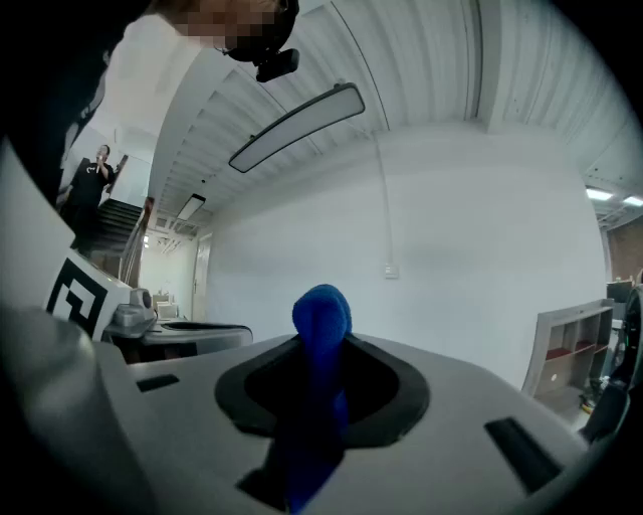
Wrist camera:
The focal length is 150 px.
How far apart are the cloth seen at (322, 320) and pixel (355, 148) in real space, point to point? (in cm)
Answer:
158.7 centimeters or so.
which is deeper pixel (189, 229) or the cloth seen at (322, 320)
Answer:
Pixel (189, 229) is farther.
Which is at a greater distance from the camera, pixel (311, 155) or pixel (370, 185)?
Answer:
Pixel (311, 155).
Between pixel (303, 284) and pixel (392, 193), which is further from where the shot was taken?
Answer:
Farther: pixel (303, 284)
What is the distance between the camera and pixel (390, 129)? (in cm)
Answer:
Maybe 105.4 centimeters.
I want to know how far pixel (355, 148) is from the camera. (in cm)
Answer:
Maybe 122.2 centimeters.
